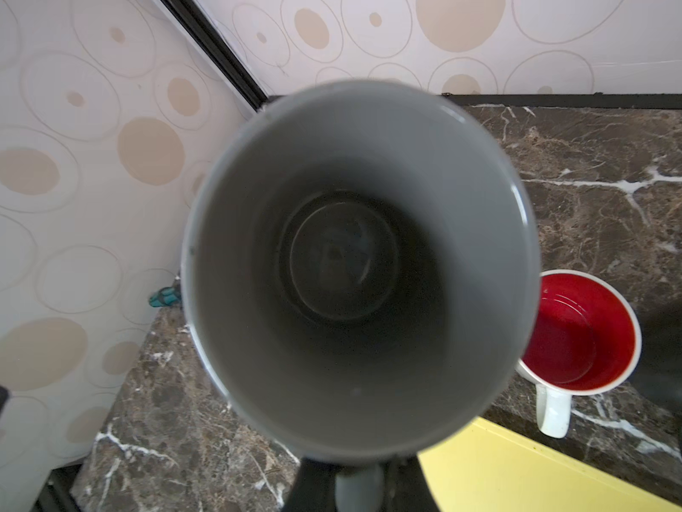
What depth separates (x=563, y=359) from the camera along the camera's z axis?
251 millimetres

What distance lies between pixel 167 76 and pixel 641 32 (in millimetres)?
667

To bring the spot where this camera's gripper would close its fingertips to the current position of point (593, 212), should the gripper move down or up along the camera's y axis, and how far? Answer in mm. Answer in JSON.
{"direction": "up", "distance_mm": 93}

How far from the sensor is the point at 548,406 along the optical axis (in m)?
0.203

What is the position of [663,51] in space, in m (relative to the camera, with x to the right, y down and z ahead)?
(0.347, -0.206, 0.281)

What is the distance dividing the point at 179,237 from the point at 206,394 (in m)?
0.307

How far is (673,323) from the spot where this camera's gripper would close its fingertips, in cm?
22.2

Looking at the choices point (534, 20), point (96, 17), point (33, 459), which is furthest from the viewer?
point (33, 459)

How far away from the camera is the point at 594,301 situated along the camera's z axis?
0.708 ft

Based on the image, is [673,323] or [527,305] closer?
[527,305]

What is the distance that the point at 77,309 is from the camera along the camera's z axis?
48.9 centimetres

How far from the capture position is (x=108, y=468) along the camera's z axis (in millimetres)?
462

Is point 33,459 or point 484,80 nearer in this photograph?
point 484,80

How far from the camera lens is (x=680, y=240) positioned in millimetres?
245

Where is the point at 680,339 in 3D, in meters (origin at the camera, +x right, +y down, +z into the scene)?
(0.210, 0.048, 0.161)

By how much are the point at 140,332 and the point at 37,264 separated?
0.623 feet

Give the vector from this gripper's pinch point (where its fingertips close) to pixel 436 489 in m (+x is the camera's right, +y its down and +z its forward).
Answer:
(0.086, 0.159, 0.174)

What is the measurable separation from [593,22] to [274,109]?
1.374ft

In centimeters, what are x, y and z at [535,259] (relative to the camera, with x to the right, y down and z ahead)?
(4.8, 0.1, 6.8)

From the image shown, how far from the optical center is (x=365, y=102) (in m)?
0.069

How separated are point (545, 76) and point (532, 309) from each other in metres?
0.431

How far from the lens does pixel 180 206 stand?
0.586 meters

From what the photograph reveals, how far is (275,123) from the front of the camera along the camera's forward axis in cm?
6.4

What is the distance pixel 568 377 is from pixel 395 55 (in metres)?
0.443

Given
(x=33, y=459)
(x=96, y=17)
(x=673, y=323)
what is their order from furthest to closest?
1. (x=33, y=459)
2. (x=96, y=17)
3. (x=673, y=323)

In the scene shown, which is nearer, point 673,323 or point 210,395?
point 673,323

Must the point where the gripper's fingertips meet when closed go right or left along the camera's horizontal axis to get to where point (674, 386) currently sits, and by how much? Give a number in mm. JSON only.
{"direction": "right", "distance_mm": 216}
